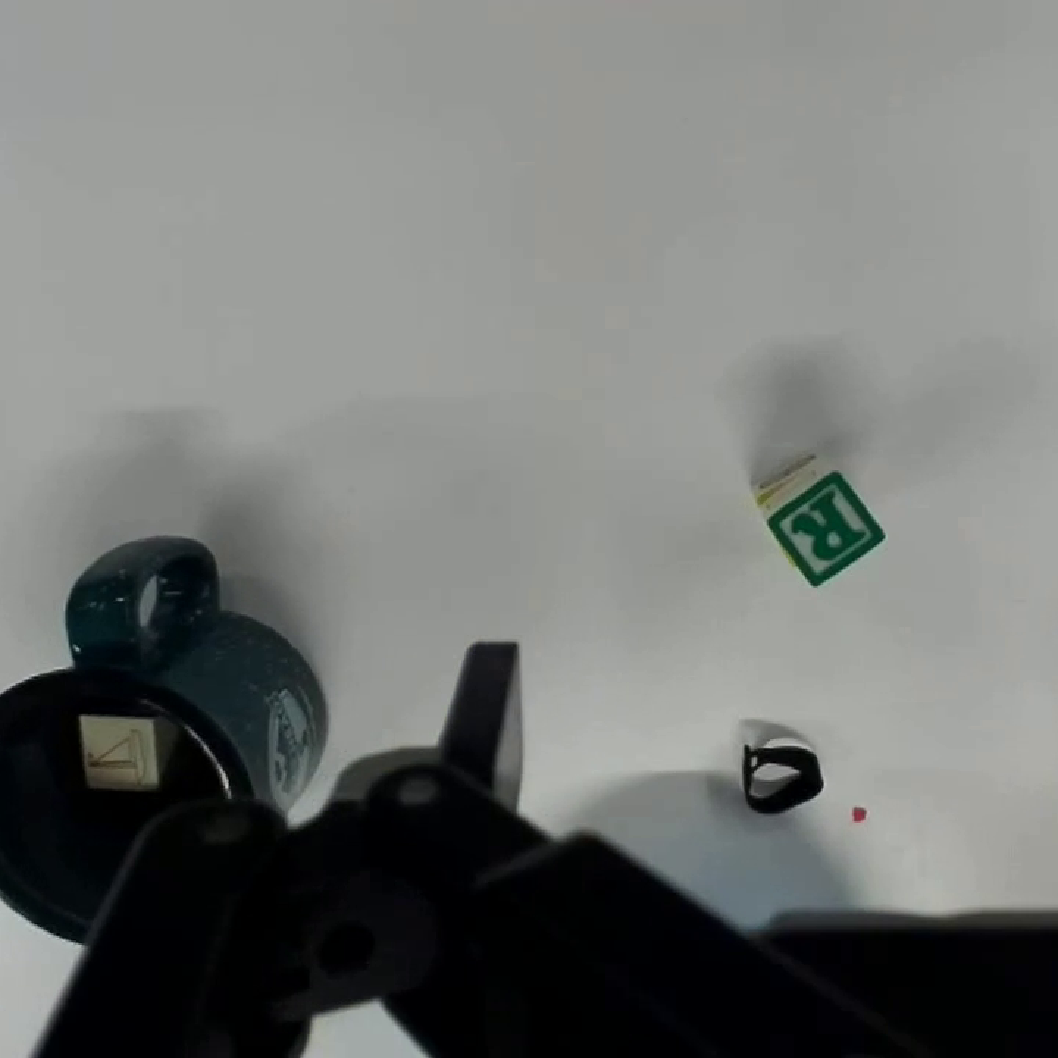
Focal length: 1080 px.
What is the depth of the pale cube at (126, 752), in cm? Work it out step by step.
Real span: about 3.3 cm
Endpoints: (83, 752), (171, 752)
Apparent span = 171 - 83 = 88 px
Distance = focal length * real span / apparent span = 1080 * 3.3 / 88 = 40.5 cm
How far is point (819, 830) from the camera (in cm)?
45.3
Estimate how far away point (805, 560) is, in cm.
36.7
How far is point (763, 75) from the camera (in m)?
0.387
